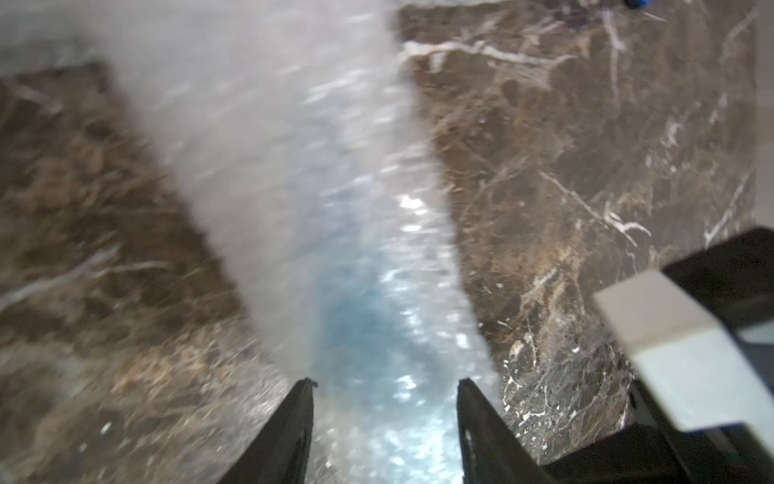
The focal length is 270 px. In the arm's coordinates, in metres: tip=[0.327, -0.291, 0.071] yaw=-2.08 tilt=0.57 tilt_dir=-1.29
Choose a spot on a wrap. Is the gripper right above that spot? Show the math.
Wrap: at (360, 318)
Spot straight below the gripper: (340, 333)
Offset right in the picture ≈ 0.011 m
Offset up in the picture ≈ 0.006 m
Picture right, in the arm's axes = (cos(yaw), sin(yaw)) = (cos(-2.08), sin(-2.08)) = (-0.487, -0.873)
Picture up, in the arm's axes = (-sin(yaw), cos(yaw)) = (0.873, -0.487)
Move = offset right × picture right + offset up × picture up = 0.011 × (-0.487, -0.873) + 0.006 × (0.873, -0.487) = (0.000, -0.013) m
Goal = tip + move = (0.327, -0.291) + (0.000, -0.013) = (0.327, -0.304) m
Distance to move = √(0.000² + (-0.013)²) = 0.013 m
Lined up (within 0.02 m)? 0.013 < 0.02, so yes
